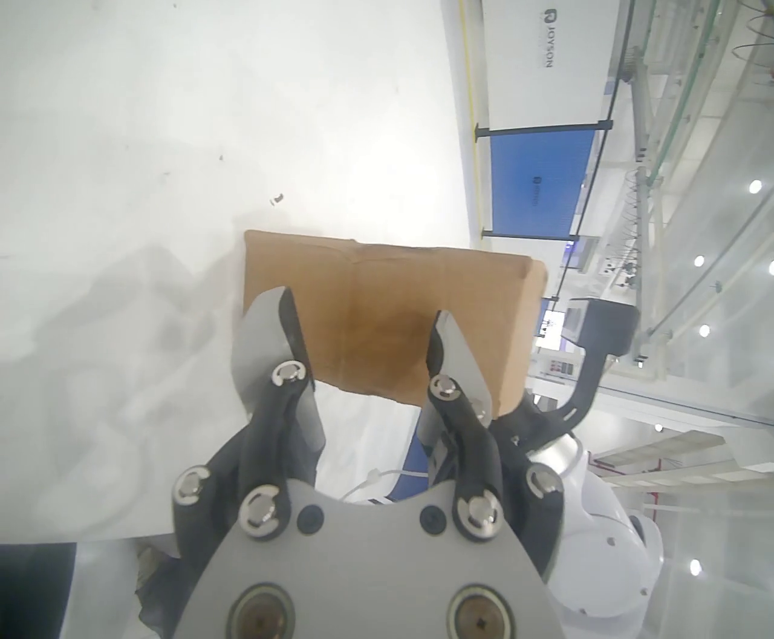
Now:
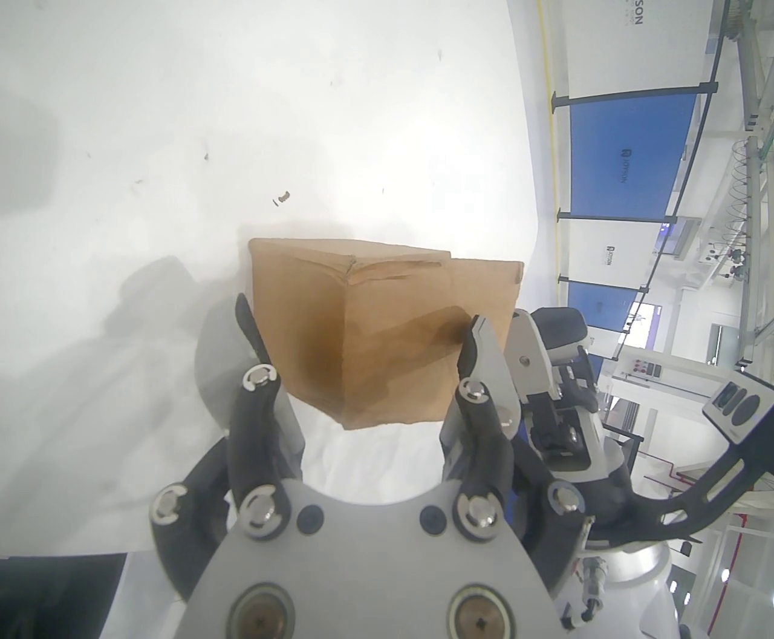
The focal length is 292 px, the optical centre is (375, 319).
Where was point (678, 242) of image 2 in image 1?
[581, 258]
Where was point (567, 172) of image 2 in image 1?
[488, 195]
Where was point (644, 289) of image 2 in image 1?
[555, 298]
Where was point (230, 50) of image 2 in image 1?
[239, 68]
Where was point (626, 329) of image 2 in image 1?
[542, 334]
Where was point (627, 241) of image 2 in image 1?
[540, 257]
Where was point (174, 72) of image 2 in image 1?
[195, 80]
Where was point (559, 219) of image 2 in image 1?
[483, 236]
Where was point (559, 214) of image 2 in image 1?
[482, 232]
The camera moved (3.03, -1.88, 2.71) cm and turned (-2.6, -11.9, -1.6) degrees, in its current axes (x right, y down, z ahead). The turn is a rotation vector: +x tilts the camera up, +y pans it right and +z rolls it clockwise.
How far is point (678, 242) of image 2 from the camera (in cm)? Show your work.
In image 1: (581, 258)
Lens distortion: too large to triangulate
Depth ≈ 400.0 cm
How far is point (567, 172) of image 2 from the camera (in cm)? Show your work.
In image 1: (488, 195)
Lens distortion: small
With the camera's turn undone = (488, 195) rotated by (2.6, 11.9, 1.6) degrees = (573, 168)
Parallax in x = 573 - 567 = 6 px, too small to triangulate
Depth ≈ 294.5 cm
